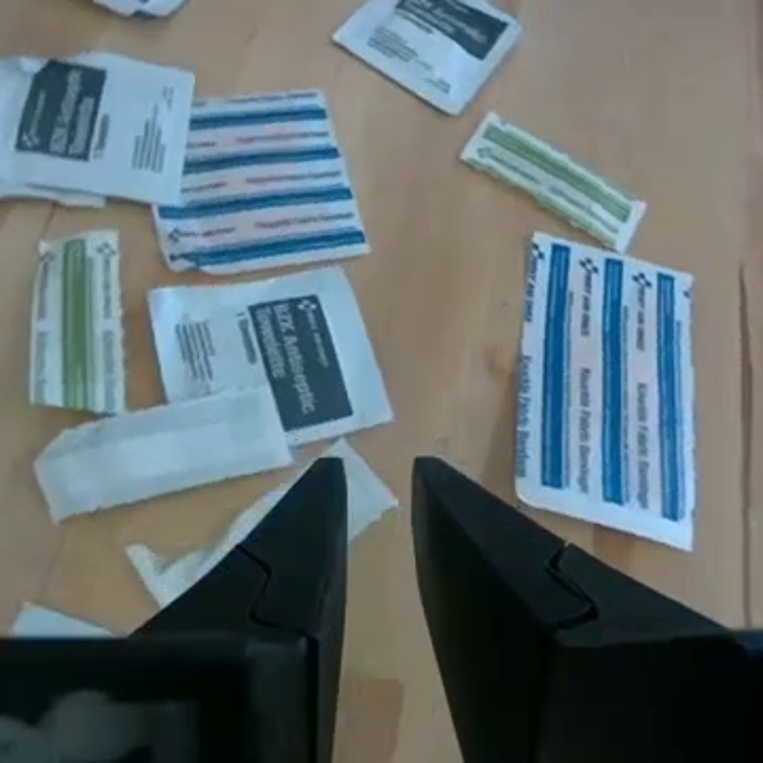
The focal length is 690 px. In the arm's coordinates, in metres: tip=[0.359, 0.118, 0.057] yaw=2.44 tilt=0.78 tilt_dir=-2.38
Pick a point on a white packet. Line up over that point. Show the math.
White packet: pixel (272, 331)
Spot straight below the gripper: (342, 559)
Gap right in the image ≈ -0.020 m
Gap up in the image ≈ 0.059 m
Image right, in the arm's axes = (cos(yaw), sin(yaw)) = (cos(2.44), sin(2.44)) = (-0.764, 0.645)
Image up, in the arm's axes = (-sin(yaw), cos(yaw)) = (-0.645, -0.764)
Move = gap right × image right + gap up × image up = -0.020 × (-0.764, 0.645) + 0.059 × (-0.645, -0.764) = (-0.023, -0.058) m
Target = tip + move = (0.359, 0.118) + (-0.023, -0.058) = (0.336, 0.060) m
Length of the move = √((-0.023)² + (-0.058)²) = 0.062 m
Lined up already (within 0.02 m)? 0.062 ≥ 0.02, so no
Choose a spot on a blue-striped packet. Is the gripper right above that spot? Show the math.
Blue-striped packet: pixel (607, 469)
Spot straight below the gripper: (342, 559)
Gap right in the image ≈ 0.074 m
Gap up in the image ≈ 0.026 m
Image right, in the arm's axes = (cos(yaw), sin(yaw)) = (cos(2.44), sin(2.44)) = (-0.764, 0.645)
Image up, in the arm's axes = (-sin(yaw), cos(yaw)) = (-0.645, -0.764)
Move = gap right × image right + gap up × image up = 0.074 × (-0.764, 0.645) + 0.026 × (-0.645, -0.764) = (-0.073, 0.028) m
Target = tip + move = (0.359, 0.118) + (-0.073, 0.028) = (0.286, 0.146) m
Length of the move = √((-0.073)² + 0.028²) = 0.078 m
Lined up (within 0.02 m)? 0.078 ≥ 0.02, so no
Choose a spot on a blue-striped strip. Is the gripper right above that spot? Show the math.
Blue-striped strip: pixel (558, 308)
Spot straight below the gripper: (342, 559)
Gap right in the image ≈ 0.066 m
Gap up in the image ≈ 0.074 m
Image right, in the arm's axes = (cos(yaw), sin(yaw)) = (cos(2.44), sin(2.44)) = (-0.764, 0.645)
Image up, in the arm's axes = (-sin(yaw), cos(yaw)) = (-0.645, -0.764)
Move = gap right × image right + gap up × image up = 0.066 × (-0.764, 0.645) + 0.074 × (-0.645, -0.764) = (-0.098, -0.014) m
Target = tip + move = (0.359, 0.118) + (-0.098, -0.014) = (0.261, 0.104) m
Length of the move = √((-0.098)² + (-0.014)²) = 0.099 m
Lined up (within 0.02 m)? 0.099 ≥ 0.02, so no
